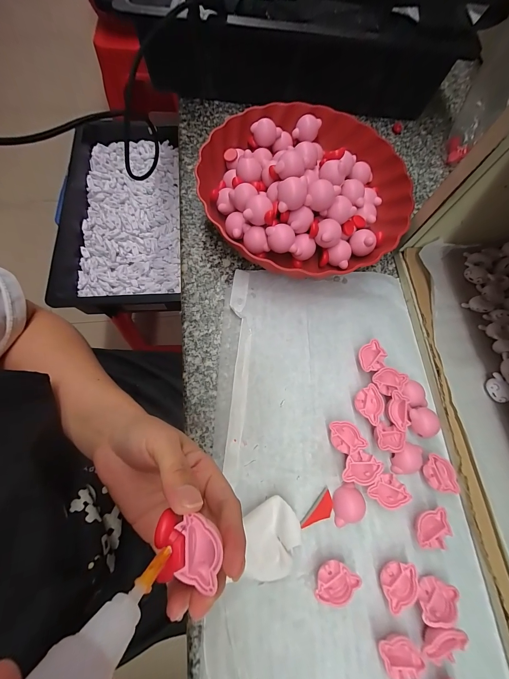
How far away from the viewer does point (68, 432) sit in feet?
0.706

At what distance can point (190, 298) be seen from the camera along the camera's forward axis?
0.297m

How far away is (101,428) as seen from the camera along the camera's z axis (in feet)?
0.659

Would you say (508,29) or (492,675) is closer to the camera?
(492,675)

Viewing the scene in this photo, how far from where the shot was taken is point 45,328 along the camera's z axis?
0.893ft

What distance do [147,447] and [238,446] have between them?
103 millimetres

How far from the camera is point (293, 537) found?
0.706 feet

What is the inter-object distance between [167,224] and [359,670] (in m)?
0.682

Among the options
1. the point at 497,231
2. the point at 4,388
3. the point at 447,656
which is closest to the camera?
the point at 4,388

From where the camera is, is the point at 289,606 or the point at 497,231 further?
the point at 497,231

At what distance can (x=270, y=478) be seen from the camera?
0.793 feet

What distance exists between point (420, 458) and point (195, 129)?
0.500 m

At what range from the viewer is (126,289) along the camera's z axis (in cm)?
52.6

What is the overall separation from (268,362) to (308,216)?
0.529ft

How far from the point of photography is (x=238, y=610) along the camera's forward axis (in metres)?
0.211

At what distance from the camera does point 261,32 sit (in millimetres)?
317

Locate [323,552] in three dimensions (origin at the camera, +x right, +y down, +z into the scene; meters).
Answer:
(0.060, 0.183, 0.229)

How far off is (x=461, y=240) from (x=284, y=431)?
0.288 meters

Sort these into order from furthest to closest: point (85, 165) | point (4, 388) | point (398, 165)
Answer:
point (85, 165), point (398, 165), point (4, 388)

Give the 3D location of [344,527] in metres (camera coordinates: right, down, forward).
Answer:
(0.081, 0.167, 0.237)

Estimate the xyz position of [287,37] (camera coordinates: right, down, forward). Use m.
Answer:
(0.041, -0.371, 0.326)

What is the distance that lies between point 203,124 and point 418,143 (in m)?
0.327

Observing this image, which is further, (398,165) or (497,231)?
(398,165)
